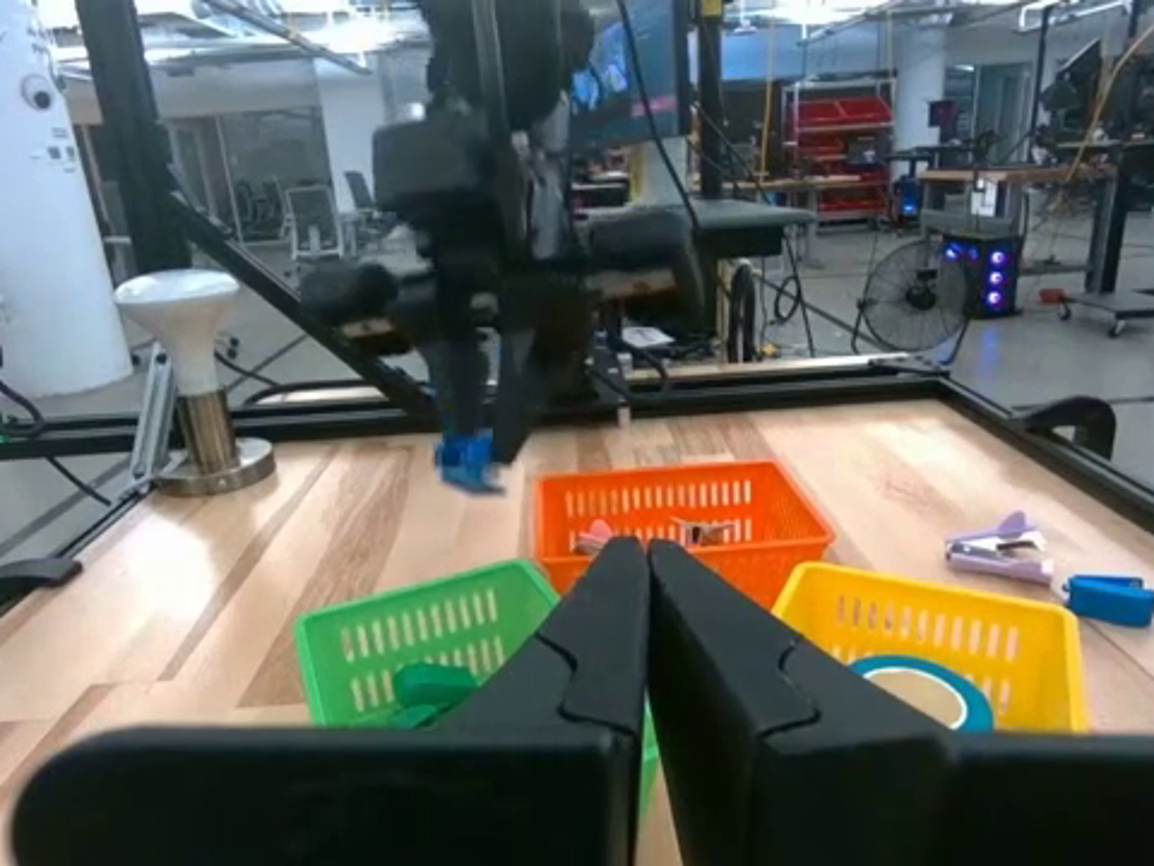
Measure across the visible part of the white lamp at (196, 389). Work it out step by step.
Actual size: about 18.0 cm
Opposite edges: (172, 274), (218, 493)
Size in the image = sqrt((218 - 172)^2 + (493 - 274)^2) = 224 px
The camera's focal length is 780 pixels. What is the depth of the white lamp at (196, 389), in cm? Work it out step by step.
Distance = focal length * actual size / size in the image = 780 * 18.0 / 224 = 62.7 cm
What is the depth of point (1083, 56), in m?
3.370
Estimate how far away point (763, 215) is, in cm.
117.3
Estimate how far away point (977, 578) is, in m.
0.451
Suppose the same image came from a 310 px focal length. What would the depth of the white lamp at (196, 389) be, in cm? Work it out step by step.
Distance = focal length * actual size / size in the image = 310 * 18.0 / 224 = 24.9 cm
